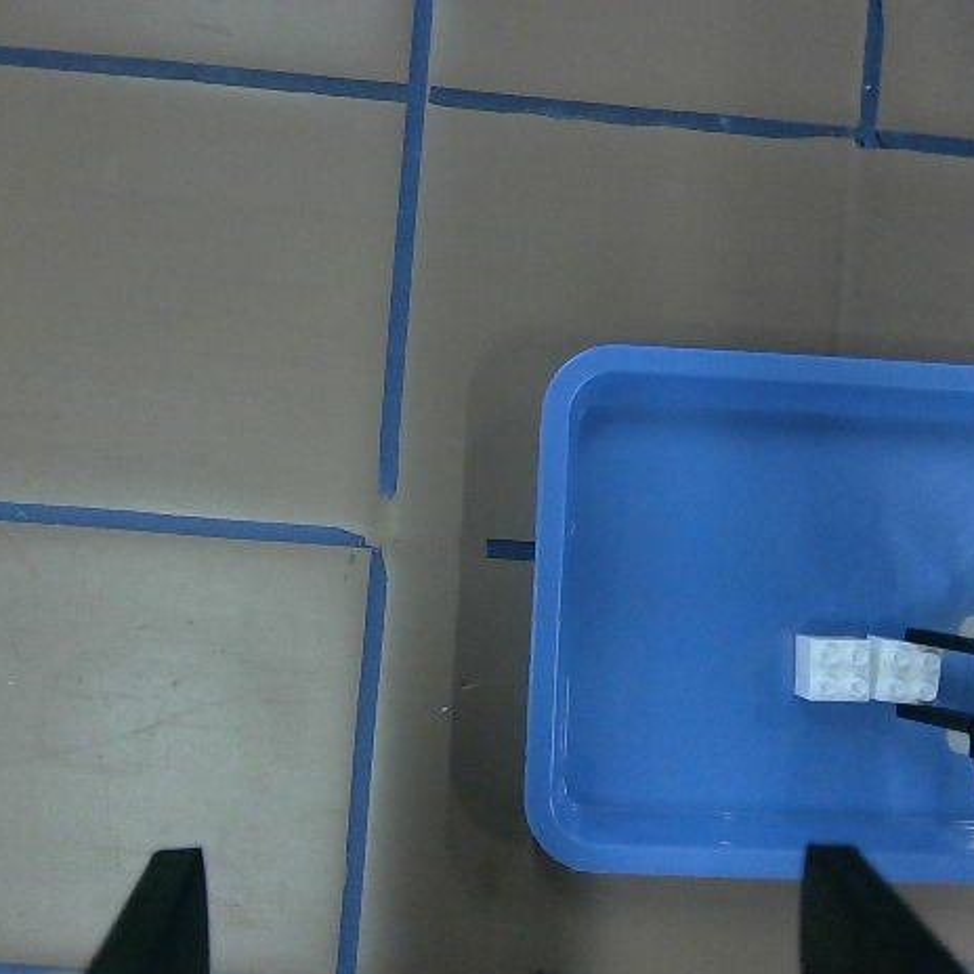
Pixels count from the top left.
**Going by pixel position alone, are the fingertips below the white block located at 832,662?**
yes

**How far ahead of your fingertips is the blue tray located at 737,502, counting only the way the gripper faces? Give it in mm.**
374 millimetres

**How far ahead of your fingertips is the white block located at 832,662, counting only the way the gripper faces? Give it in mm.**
343 millimetres

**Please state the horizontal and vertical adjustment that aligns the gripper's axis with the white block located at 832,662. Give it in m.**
0.192 metres right / 0.062 metres down

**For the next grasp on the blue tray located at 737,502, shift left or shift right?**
right

